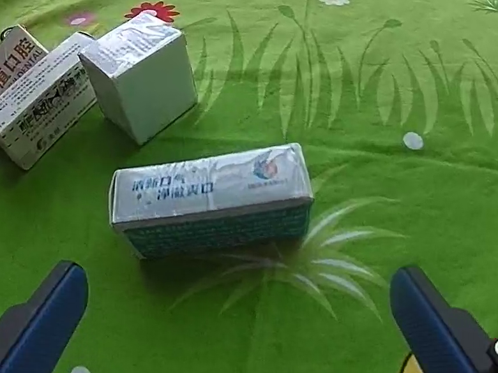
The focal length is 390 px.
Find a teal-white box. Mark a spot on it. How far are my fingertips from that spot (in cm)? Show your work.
Where the fingertips would meet: pixel (243, 260), depth ~ 12.9 cm
Teal-white box: pixel (246, 197), depth ~ 13.0 cm
Forward = object depth - fingertip depth = 13.0 - 12.9 = 0.1 cm
Right of the fingertips ~ 0.1 cm
Down from the fingertips ~ -2.1 cm
Straight-line distance = sqrt(forward**2 + right**2 + down**2) = sqrt(0.1**2 + 0.1**2 + (-2.1)**2) = 2.1 cm
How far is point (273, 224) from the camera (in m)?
0.14
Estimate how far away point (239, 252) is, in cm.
15.2
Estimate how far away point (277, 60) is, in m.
0.21
